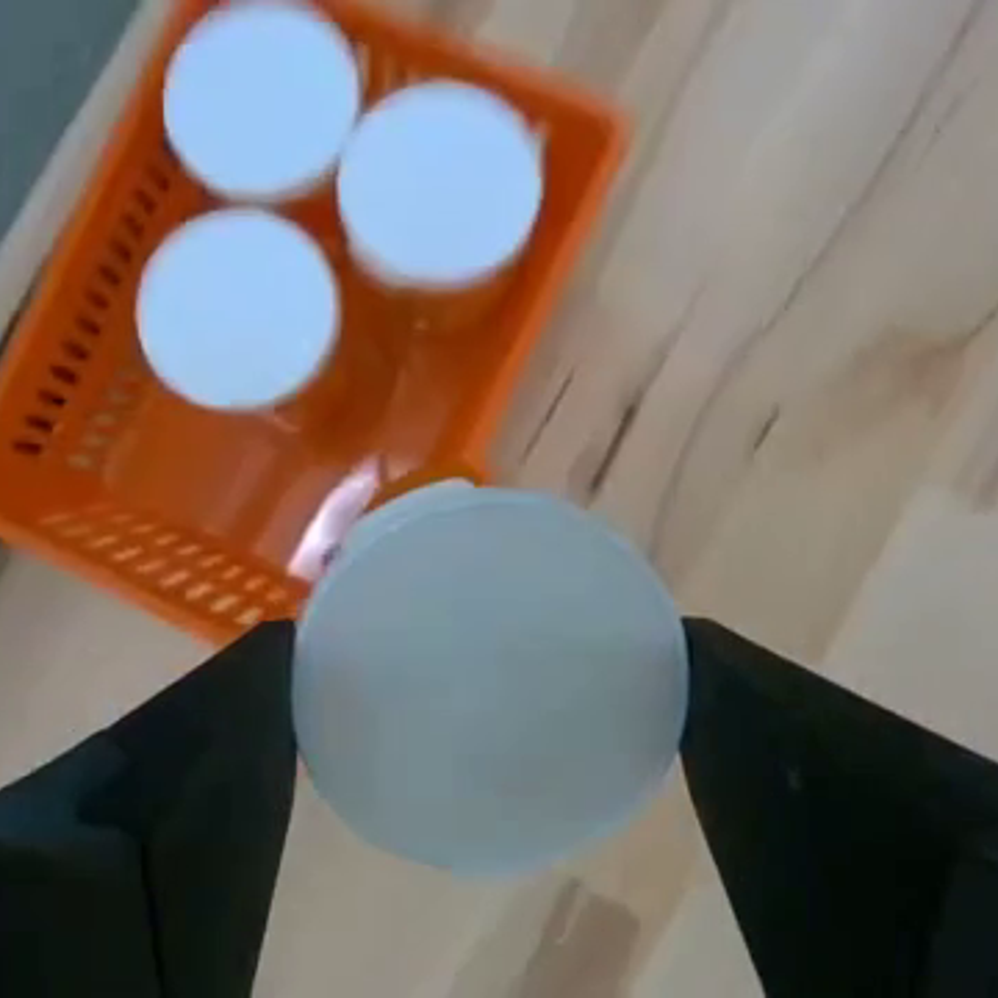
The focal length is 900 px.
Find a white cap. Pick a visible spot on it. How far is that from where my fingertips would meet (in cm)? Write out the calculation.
Where the fingertips would meet: pixel (497, 664), depth: about 11.0 cm
White cap: pixel (261, 70), depth: about 20.2 cm
Ahead = object depth - fingertip depth = 20.2 - 11.0 = 9.2 cm
Right of the fingertips: about -4.4 cm
Down from the fingertips: about -11.8 cm
Distance = sqrt(ahead^2 + right^2 + down^2) = sqrt(9.2^2 + (-4.4)^2 + (-11.8)^2) = 15.6 cm
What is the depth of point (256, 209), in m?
0.204
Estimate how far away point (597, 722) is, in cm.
9.9
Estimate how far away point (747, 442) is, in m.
0.258
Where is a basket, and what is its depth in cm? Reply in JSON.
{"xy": [189, 503], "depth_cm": 26.2}
